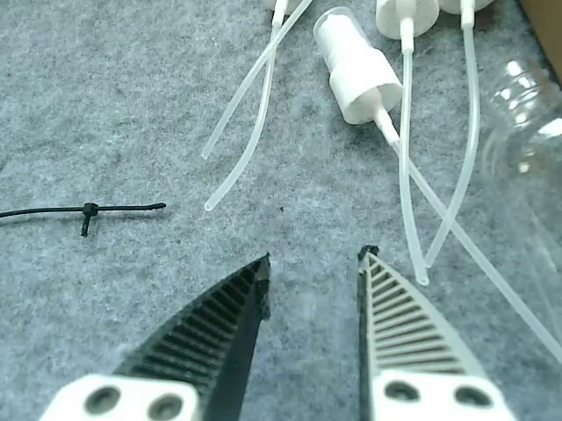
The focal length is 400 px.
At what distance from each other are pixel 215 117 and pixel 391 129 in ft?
0.247

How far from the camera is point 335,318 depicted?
136mm

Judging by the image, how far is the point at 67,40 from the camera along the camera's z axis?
20.5 centimetres

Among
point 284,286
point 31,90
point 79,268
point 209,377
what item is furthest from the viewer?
point 31,90

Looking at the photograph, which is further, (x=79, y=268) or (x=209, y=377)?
(x=79, y=268)

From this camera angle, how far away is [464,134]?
0.144 metres

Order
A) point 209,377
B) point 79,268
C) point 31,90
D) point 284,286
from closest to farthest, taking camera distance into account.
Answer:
point 209,377
point 284,286
point 79,268
point 31,90

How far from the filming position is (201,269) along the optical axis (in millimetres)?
152

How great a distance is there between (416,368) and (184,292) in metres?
0.094

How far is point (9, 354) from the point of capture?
16.0 cm

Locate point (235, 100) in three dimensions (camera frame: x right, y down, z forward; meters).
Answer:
(-0.019, -0.047, 0.171)

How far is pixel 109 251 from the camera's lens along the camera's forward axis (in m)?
0.163

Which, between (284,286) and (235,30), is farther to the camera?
(235,30)

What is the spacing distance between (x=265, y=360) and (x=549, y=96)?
4.84 inches

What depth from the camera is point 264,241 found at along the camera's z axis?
5.88 inches

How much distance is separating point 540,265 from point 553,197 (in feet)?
0.077

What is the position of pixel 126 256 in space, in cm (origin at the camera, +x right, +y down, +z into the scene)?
(-6.2, 1.9, 16.1)

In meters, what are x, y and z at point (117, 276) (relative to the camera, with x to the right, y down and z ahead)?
(-0.065, 0.027, 0.159)

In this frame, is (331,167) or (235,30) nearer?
(331,167)

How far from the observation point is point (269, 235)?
0.491ft

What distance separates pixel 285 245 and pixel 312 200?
0.020 m

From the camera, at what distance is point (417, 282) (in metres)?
0.133

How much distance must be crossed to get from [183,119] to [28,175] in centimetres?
7.9
